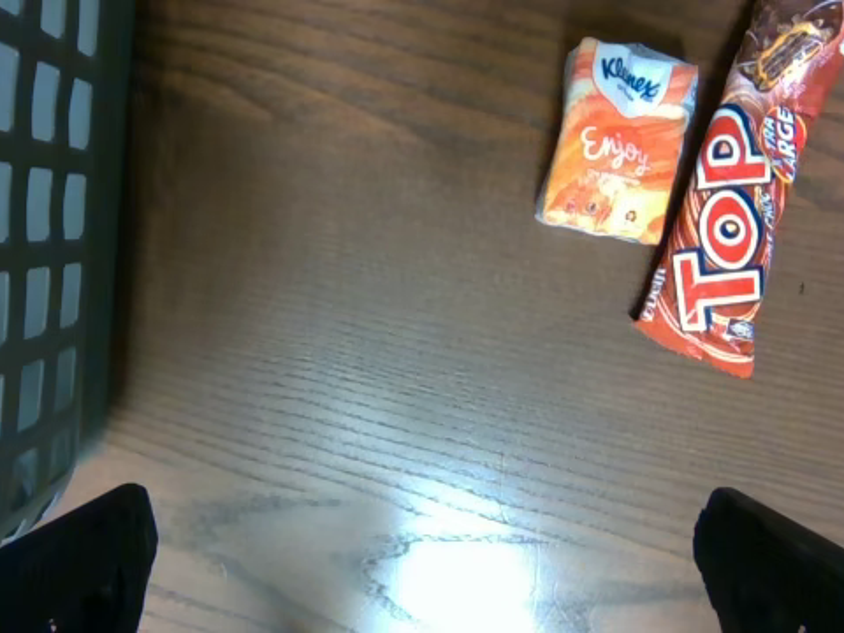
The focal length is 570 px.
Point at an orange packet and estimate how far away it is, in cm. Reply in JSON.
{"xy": [630, 85], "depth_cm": 22.6}
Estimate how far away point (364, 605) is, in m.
0.302
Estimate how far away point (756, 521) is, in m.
0.080
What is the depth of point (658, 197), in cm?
23.2
